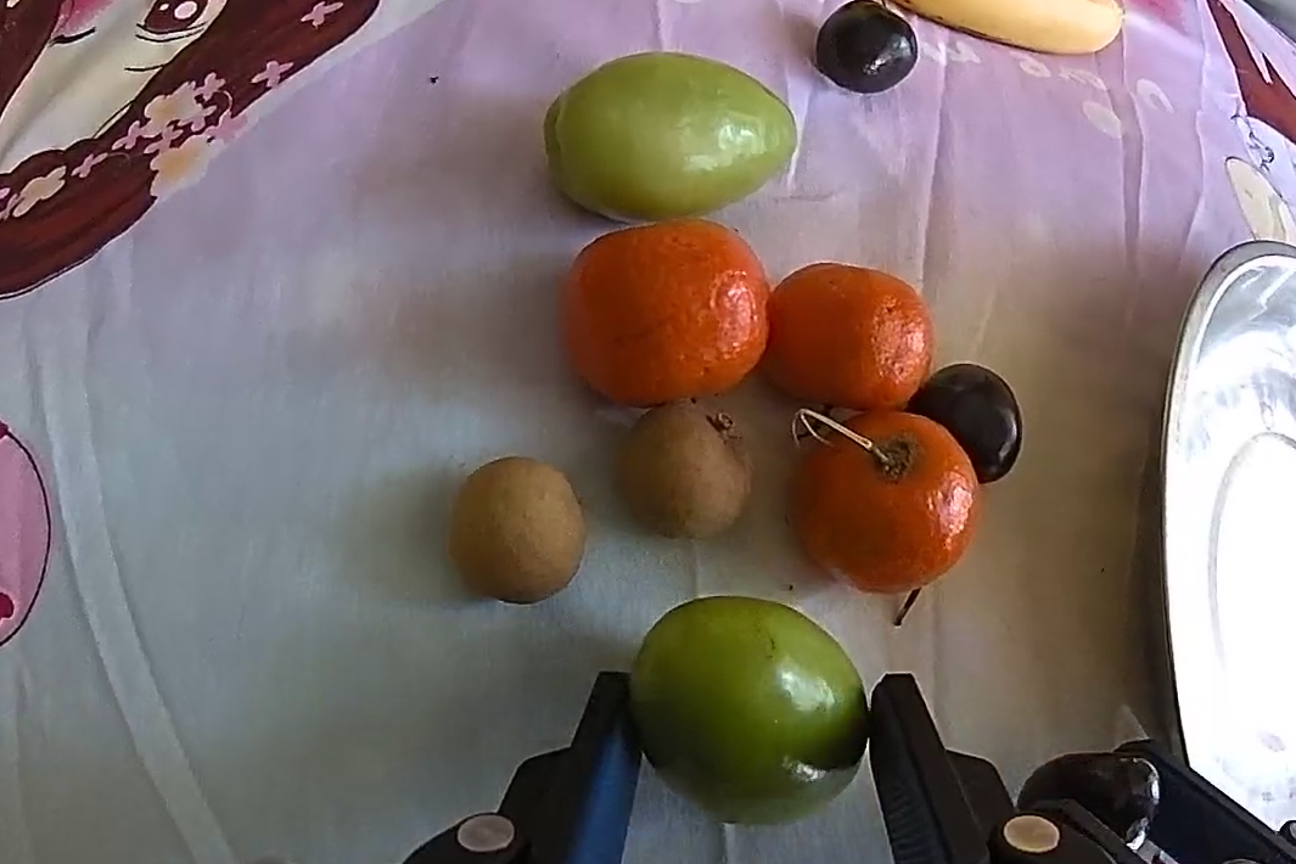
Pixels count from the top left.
[request] Suppose the sunlit cartoon-print cloth seen at [180, 241] gets flicked horizontally so it crosses the whole picture before leaving. Does it go right or left?
[reply] right
[request] Which half of the photo should I crop off to remove the part of the sunlit cartoon-print cloth seen at [180, 241], right or left?
[reply] left
